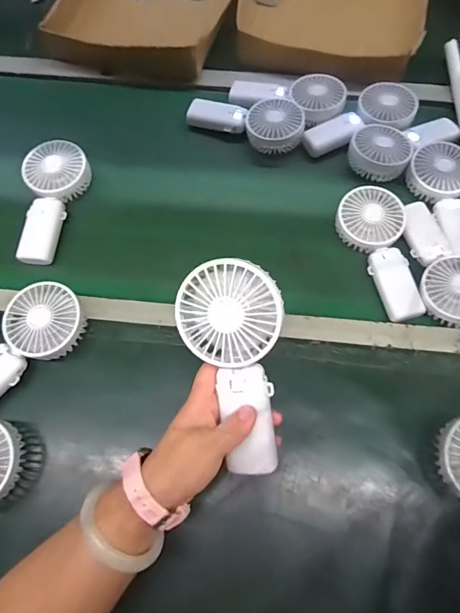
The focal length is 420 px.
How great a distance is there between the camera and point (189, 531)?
46.7 centimetres

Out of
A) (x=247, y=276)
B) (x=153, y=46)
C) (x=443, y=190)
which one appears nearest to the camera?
(x=247, y=276)

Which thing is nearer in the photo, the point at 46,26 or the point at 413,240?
the point at 413,240

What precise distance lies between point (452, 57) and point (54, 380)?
77.7cm

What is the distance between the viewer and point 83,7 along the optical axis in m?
0.734

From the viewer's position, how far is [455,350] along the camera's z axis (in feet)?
1.647

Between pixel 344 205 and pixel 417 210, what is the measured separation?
0.330ft

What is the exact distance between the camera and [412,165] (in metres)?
0.578

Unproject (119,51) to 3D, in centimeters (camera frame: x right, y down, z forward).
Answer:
(-17.8, -41.3, 66.1)

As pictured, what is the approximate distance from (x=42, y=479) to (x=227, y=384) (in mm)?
287

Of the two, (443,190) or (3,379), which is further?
(443,190)

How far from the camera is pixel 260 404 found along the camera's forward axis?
14.12 inches

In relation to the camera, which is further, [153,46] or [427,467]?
[153,46]

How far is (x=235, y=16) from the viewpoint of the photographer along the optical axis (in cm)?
67.6

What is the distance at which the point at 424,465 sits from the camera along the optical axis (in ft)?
1.547

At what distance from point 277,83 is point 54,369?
542mm

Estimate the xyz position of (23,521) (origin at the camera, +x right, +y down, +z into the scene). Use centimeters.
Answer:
(-22.8, 23.6, 48.5)

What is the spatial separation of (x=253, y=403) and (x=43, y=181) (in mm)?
441

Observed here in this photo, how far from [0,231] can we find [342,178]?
1.681 feet

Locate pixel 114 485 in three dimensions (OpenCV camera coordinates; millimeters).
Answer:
(-97, 149, 363)

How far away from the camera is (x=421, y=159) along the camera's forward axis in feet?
1.892

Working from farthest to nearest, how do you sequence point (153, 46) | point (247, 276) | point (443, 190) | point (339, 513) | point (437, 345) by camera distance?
1. point (153, 46)
2. point (443, 190)
3. point (437, 345)
4. point (339, 513)
5. point (247, 276)

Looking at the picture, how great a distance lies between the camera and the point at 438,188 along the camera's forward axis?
570 mm
